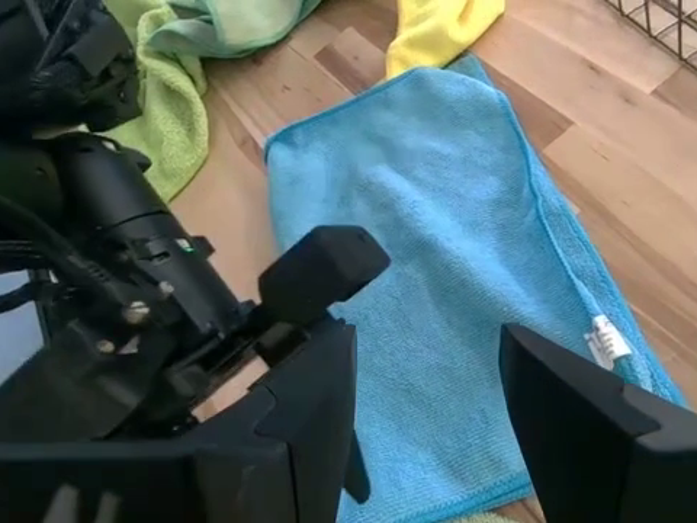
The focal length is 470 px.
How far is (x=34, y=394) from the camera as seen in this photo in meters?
0.15

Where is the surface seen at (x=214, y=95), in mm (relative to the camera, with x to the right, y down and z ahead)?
(-129, -161, 470)

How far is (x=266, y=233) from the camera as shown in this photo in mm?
371

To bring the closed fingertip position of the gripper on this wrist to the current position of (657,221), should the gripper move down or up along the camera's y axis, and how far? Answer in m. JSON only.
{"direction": "up", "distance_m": 0.042}

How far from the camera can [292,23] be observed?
45.4 centimetres

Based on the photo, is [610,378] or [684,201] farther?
[684,201]

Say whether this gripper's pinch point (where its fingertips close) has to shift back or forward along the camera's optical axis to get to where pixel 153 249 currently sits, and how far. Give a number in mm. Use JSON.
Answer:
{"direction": "forward", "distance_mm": 85}

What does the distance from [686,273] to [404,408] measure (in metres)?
0.17

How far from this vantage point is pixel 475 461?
0.24m

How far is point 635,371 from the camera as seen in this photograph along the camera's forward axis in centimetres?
22.4

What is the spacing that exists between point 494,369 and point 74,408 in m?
0.20

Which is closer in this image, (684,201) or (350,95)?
(684,201)

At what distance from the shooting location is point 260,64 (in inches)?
18.09

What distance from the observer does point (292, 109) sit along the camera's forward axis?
417 mm

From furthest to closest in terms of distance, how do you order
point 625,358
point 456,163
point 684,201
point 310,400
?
1. point 456,163
2. point 684,201
3. point 625,358
4. point 310,400

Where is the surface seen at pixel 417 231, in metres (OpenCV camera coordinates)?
(0.046, -0.020, 0.308)

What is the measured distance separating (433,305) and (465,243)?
0.04 metres

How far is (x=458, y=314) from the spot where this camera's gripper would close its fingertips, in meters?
0.18

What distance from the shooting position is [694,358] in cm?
22.2

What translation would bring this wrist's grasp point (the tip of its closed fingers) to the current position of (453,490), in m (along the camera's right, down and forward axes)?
(0.035, 0.101, 0.135)

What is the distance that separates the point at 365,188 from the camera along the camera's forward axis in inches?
13.36

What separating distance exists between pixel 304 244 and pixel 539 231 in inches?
6.30

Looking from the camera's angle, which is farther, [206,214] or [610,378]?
[206,214]

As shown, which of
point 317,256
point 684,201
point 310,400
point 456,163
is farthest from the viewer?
point 456,163

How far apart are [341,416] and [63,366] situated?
113mm

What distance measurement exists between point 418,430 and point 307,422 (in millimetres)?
217

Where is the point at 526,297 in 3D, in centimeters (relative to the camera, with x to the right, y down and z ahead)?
(10.4, 2.1, 26.9)
